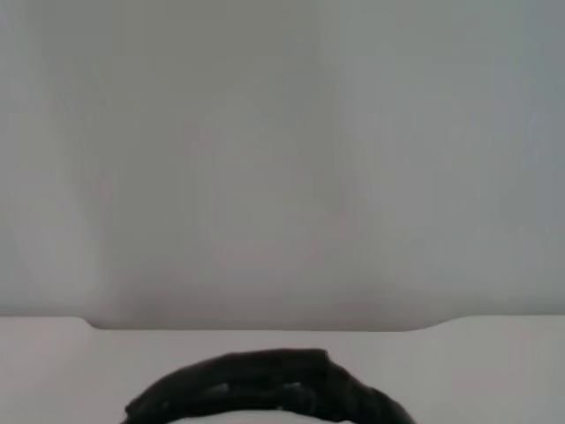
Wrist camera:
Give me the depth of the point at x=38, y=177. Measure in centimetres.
The point at x=38, y=177 sits about 52.4 centimetres away.
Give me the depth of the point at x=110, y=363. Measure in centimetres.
The point at x=110, y=363 sits about 47.0 centimetres away.
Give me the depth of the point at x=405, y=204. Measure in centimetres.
The point at x=405, y=204 sits about 43.1 centimetres away.
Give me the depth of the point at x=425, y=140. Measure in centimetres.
The point at x=425, y=140 sits about 40.5 centimetres away.
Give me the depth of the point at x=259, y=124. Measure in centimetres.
The point at x=259, y=124 sits about 43.6 centimetres away.
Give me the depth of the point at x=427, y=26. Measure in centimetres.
The point at x=427, y=26 sits about 37.1 centimetres away.
